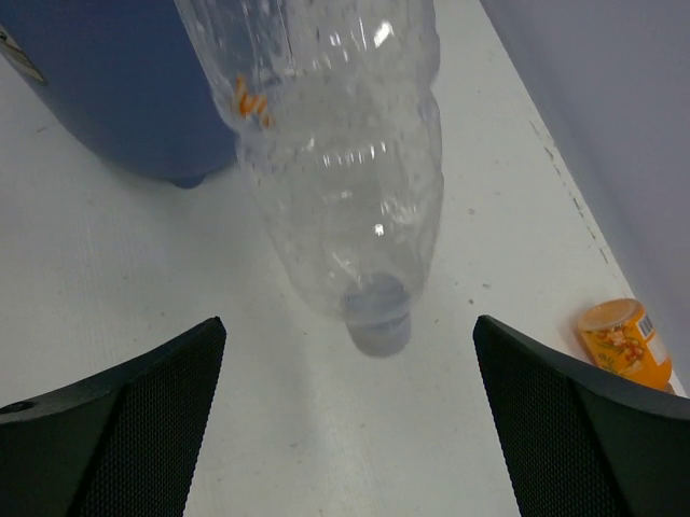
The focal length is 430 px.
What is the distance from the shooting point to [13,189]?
40.2 centimetres

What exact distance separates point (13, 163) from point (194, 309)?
231 millimetres

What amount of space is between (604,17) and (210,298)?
1.753 feet

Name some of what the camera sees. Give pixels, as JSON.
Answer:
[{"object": "bottle", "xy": [345, 162]}]

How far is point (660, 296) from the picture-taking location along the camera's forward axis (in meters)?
0.507

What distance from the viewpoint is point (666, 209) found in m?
0.475

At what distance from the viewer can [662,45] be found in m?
0.433

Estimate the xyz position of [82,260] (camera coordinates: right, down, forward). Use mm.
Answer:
(-255, -5, 394)

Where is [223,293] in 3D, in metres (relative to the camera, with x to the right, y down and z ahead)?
(-0.126, 0.027, 0.411)

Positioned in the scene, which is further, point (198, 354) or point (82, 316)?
point (82, 316)

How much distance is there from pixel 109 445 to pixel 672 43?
1.856 feet

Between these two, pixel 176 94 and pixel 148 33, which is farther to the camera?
pixel 176 94

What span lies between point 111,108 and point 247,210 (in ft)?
0.554

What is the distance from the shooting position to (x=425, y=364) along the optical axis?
42.8 centimetres

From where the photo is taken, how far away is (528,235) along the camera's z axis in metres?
0.501

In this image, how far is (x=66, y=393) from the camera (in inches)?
3.28

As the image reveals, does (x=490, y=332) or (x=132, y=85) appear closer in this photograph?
(x=490, y=332)

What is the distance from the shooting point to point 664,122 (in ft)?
1.479
